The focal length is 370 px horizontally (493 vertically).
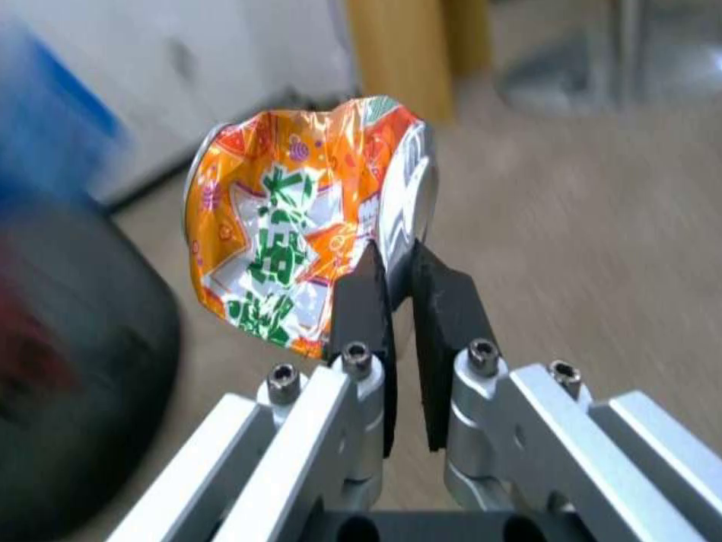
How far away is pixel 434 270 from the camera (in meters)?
0.111

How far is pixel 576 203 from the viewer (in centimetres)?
38.1

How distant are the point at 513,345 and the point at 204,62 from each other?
1.559 metres

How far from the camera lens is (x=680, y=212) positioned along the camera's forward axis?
0.331 meters

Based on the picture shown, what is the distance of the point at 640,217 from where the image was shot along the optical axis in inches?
13.41

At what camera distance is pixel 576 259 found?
0.333 meters

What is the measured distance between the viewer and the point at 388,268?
0.116 m

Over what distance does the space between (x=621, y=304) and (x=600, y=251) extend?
0.173 feet

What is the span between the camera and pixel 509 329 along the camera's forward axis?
31.1 centimetres

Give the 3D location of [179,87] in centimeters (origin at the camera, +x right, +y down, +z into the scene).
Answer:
(-71.7, -54.1, 144.7)

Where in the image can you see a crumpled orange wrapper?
(301,247)

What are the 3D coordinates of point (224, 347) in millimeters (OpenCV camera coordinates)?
(-167, 70, 451)

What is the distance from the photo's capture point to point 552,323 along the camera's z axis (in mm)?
299

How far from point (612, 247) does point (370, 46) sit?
2.321 feet
